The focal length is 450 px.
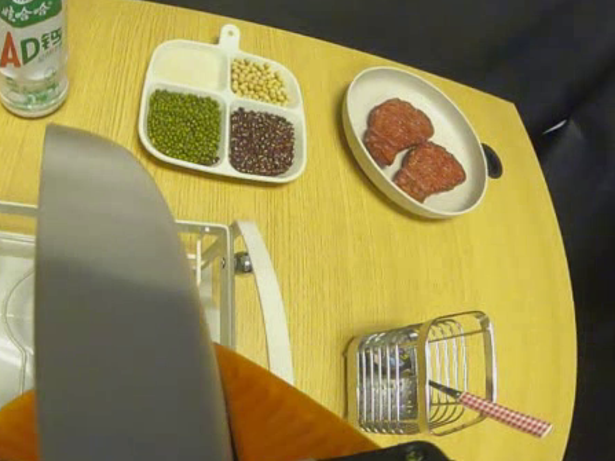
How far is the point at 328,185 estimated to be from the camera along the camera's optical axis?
0.424 m

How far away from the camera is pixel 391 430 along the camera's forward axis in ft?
0.968

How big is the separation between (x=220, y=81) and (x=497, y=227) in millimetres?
376

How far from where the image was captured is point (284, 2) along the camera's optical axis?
529mm

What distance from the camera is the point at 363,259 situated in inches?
16.09

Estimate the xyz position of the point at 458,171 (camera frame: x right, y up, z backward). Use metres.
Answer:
(0.180, 0.071, -0.504)

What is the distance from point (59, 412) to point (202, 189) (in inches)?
12.28

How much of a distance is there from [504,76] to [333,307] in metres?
0.630

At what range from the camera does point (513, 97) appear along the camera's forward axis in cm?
79.4

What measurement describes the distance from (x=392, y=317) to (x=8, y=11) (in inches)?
15.85

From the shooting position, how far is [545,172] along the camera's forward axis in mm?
876

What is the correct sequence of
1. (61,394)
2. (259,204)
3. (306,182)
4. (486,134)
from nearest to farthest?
1. (61,394)
2. (259,204)
3. (306,182)
4. (486,134)

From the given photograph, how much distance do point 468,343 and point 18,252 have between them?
417 millimetres

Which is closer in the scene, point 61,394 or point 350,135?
point 61,394

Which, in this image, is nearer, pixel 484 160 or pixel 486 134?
pixel 484 160

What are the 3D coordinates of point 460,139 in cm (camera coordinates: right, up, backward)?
(19.8, 12.0, -53.6)

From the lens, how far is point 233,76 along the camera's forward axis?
1.339 ft

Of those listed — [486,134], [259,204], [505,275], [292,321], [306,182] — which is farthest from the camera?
[486,134]

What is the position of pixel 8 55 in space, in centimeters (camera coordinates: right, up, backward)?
(-19.4, 13.4, -23.0)

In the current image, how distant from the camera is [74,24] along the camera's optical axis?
36.7 centimetres

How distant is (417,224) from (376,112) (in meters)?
0.144

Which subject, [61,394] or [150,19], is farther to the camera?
[150,19]

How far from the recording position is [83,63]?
35.3 cm
